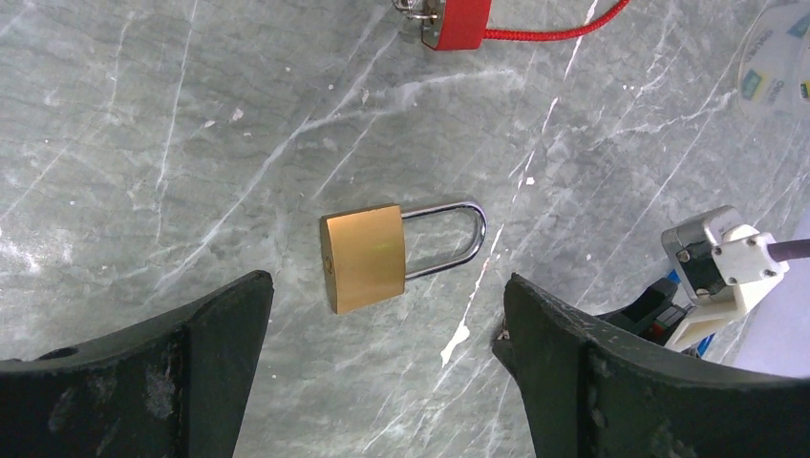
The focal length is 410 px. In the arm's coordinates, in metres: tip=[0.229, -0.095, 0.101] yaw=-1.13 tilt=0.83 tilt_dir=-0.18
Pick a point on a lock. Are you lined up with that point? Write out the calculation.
Lock: pixel (367, 276)
Spot straight below the gripper: (302, 227)
Error right in the picture: about 0.031 m
Error up in the picture: about -0.029 m
Picture right, in the arm's axes = (cos(yaw), sin(yaw)) = (cos(-1.13), sin(-1.13)) = (0.427, -0.904)
Picture up, in the arm's axes = (-sin(yaw), cos(yaw)) = (0.904, 0.427)
Move = error right * picture right + error up * picture up = 0.031 * (0.427, -0.904) + (-0.029) * (0.904, 0.427) = (-0.013, -0.040) m
Goal = tip + move = (0.229, -0.095) + (-0.013, -0.040) = (0.216, -0.135) m
Distance to move = sqrt((-0.013)^2 + (-0.040)^2) = 0.042 m
Lined up (within 0.02 m)? 0.042 >= 0.02, so no
